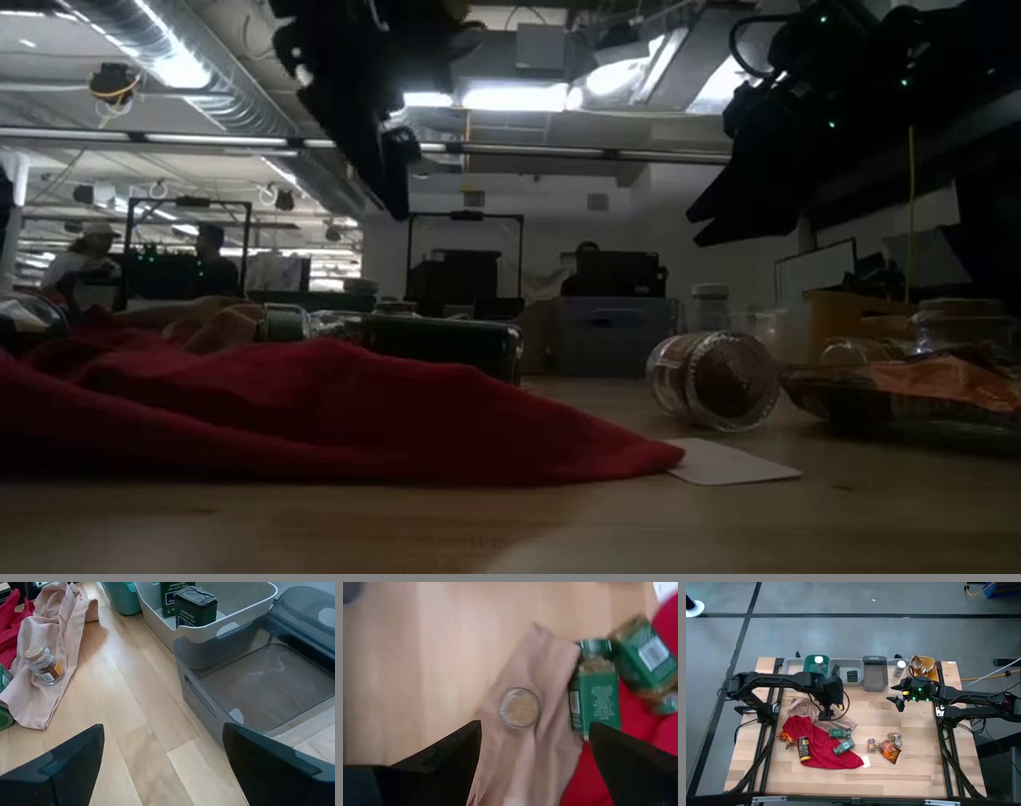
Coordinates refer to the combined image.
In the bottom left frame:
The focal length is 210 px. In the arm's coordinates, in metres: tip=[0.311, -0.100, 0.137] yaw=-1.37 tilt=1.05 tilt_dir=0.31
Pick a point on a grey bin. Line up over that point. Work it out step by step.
Grey bin: at (272, 678)
Where the gripper would land: (178, 799)
Error right in the picture ≈ 0.141 m
Error up in the picture ≈ 0.144 m
Picture right, in the arm's axes = (cos(yaw), sin(yaw)) = (cos(-1.37), sin(-1.37)) = (0.199, -0.980)
Picture up, in the arm's axes = (-sin(yaw), cos(yaw)) = (0.980, 0.199)
Move = error right × picture right + error up × picture up = 0.141 × (0.199, -0.980) + 0.144 × (0.980, 0.199) = (0.169, -0.110) m
New position = tip + move = (0.311, -0.100) + (0.169, -0.110) = (0.480, -0.210) m
Length of the move = √(0.169² + (-0.110)²) = 0.202 m
Lined up already (within 0.02 m)? 0.202 ≥ 0.02, so no
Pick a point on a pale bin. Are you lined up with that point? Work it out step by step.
Pale bin: at (240, 600)
Where the gripper would land: (178, 799)
Error right in the picture ≈ 0.128 m
Error up in the picture ≈ 0.273 m
Picture right, in the arm's axes = (cos(yaw), sin(yaw)) = (cos(-1.37), sin(-1.37)) = (0.199, -0.980)
Picture up, in the arm's axes = (-sin(yaw), cos(yaw)) = (0.980, 0.199)
Move = error right × picture right + error up × picture up = 0.128 × (0.199, -0.980) + 0.273 × (0.980, 0.199) = (0.293, -0.071) m
New position = tip + move = (0.311, -0.100) + (0.293, -0.071) = (0.604, -0.171) m
Length of the move = √(0.293² + (-0.071)²) = 0.301 m
Lined up (within 0.02 m)? 0.301 ≥ 0.02, so no
